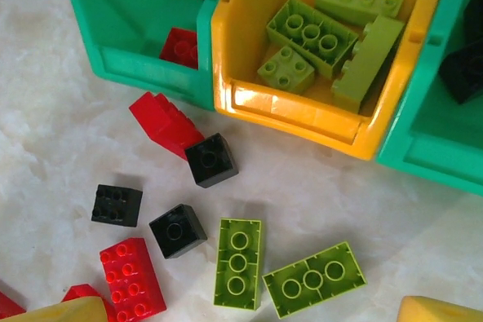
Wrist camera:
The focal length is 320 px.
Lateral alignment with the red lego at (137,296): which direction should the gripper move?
Left.
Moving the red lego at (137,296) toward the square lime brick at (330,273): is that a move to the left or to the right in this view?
Right.
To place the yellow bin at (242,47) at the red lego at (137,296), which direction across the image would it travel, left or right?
Left.
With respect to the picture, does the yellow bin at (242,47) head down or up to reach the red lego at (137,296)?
Down.
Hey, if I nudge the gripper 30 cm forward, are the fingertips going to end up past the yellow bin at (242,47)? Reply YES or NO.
YES.
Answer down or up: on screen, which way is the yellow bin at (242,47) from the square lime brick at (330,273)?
Up.
